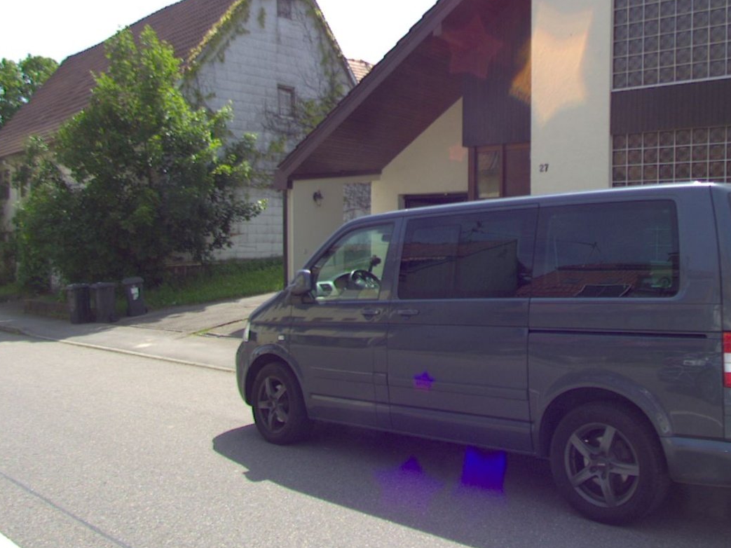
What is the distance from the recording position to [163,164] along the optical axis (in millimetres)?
19033

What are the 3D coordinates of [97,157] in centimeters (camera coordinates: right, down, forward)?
(-672, -289, 1839)

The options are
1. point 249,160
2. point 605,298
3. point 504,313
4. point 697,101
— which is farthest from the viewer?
point 249,160

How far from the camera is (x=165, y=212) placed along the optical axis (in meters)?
19.5

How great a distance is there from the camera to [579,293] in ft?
13.1

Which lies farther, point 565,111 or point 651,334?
point 565,111

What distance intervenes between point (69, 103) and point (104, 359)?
1989cm

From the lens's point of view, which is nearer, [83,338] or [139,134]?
[83,338]

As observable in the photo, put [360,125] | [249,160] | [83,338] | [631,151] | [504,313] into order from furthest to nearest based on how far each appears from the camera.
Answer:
[249,160]
[83,338]
[360,125]
[631,151]
[504,313]

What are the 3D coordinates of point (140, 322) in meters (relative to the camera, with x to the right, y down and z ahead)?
(-5.18, 1.09, 16.95)

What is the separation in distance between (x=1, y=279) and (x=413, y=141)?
755 inches

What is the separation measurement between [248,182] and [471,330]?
59.4 ft

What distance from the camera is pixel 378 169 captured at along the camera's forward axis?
54.7 ft

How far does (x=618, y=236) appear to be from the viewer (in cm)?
369

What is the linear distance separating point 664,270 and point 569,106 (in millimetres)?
8321

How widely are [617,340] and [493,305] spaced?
0.84 m

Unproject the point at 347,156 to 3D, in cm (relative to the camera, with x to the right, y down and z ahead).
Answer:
(-34, -250, 1532)

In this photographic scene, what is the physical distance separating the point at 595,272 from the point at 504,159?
9.47 metres

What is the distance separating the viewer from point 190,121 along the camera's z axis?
18.9 m

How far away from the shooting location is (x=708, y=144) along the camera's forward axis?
996cm

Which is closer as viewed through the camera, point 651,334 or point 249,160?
point 651,334

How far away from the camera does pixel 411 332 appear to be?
493 centimetres

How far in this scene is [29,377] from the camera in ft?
33.6
